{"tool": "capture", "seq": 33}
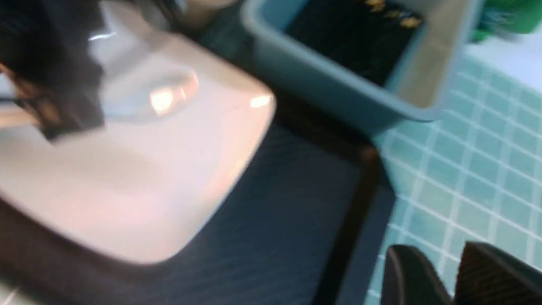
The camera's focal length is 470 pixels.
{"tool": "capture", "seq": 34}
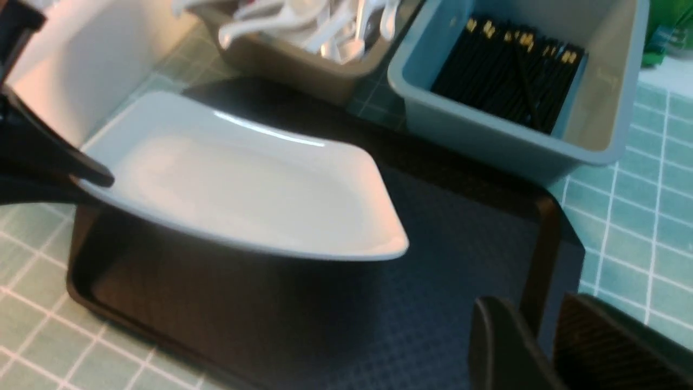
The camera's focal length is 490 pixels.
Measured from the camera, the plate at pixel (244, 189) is 36.7 cm away.
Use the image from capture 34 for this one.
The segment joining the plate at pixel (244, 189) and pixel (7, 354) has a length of 24.0 cm.
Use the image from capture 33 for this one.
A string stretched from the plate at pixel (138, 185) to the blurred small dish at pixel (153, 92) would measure 11.0 cm.
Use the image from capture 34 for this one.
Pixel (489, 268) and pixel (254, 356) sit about 23.0 cm from each other.
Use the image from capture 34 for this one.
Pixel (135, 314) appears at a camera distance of 42.1 cm.
